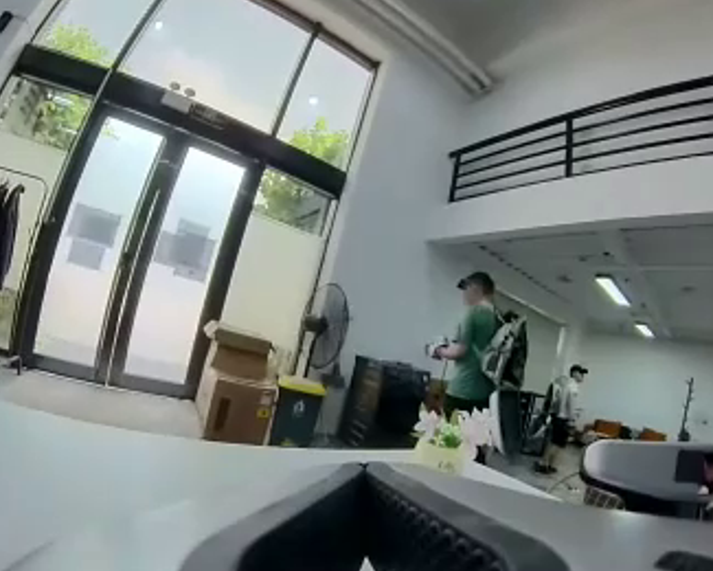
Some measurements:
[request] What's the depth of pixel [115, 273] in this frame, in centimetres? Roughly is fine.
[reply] 247 centimetres
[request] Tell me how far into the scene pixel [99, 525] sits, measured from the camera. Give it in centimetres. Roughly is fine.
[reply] 27 centimetres
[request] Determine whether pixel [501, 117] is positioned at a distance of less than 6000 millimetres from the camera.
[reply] yes
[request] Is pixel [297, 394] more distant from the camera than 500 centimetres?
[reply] no
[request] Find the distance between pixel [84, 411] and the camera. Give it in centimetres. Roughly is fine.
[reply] 184 centimetres
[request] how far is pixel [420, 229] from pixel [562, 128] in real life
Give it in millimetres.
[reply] 1900 millimetres
